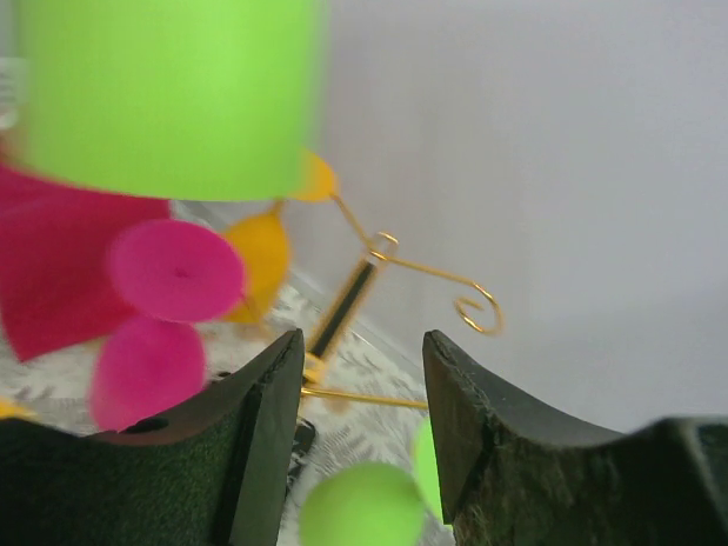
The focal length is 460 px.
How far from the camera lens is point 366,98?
52.1 cm

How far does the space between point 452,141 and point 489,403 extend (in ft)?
1.51

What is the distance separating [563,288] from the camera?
546 millimetres

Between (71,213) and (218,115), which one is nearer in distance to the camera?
(218,115)

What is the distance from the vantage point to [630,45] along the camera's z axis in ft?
1.32

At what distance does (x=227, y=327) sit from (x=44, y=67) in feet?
1.67

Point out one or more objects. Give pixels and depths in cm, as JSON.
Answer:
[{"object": "green bowl", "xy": [168, 93], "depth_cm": 10.6}]

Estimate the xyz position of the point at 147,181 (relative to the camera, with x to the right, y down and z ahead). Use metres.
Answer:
(-0.054, -0.023, 0.115)

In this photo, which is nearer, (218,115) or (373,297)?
(218,115)

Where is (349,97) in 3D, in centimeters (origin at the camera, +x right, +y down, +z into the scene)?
(-1.6, -20.1, 52.8)

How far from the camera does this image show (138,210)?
20.23 inches

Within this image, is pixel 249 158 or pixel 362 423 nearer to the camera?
pixel 249 158

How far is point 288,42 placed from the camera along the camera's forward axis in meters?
0.12

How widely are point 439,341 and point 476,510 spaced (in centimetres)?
5.5

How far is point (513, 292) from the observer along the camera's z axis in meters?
0.58

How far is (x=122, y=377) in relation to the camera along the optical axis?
30.5cm

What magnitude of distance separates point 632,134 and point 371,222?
309 millimetres

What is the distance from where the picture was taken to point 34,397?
448mm
